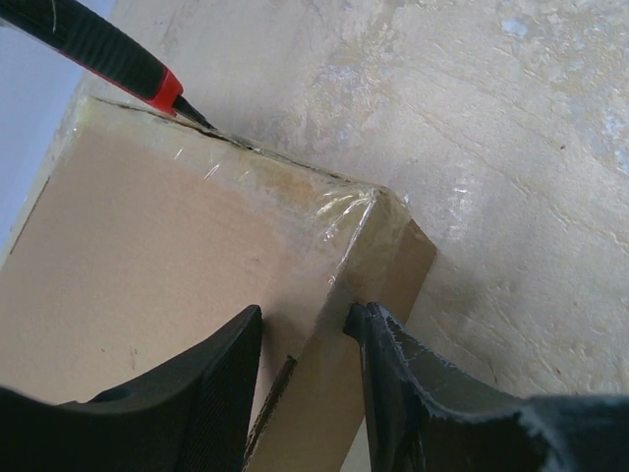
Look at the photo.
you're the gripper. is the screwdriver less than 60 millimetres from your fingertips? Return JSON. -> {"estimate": false}
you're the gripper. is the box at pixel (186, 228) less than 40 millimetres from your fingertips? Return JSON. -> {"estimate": false}
